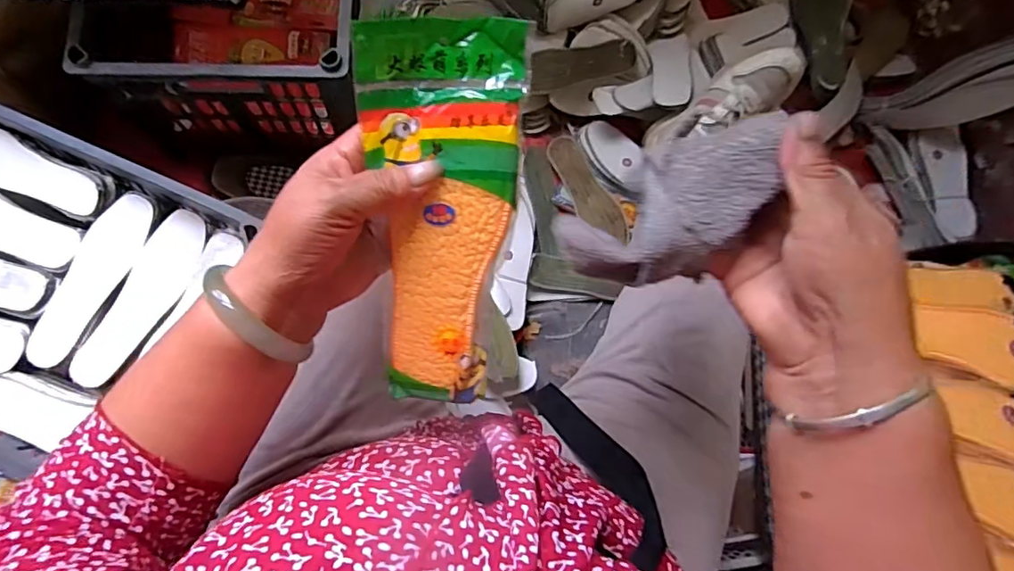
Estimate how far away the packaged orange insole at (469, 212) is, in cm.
29.8
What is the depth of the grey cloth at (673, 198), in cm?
29.1
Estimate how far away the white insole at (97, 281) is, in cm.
63.1
